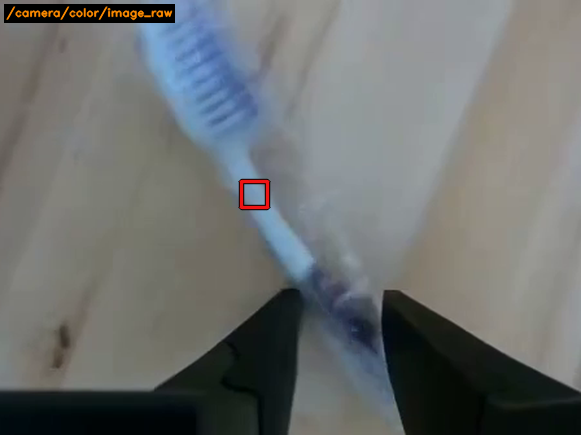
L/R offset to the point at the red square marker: Left 2 cm.
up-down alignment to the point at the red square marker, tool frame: Up 3 cm.
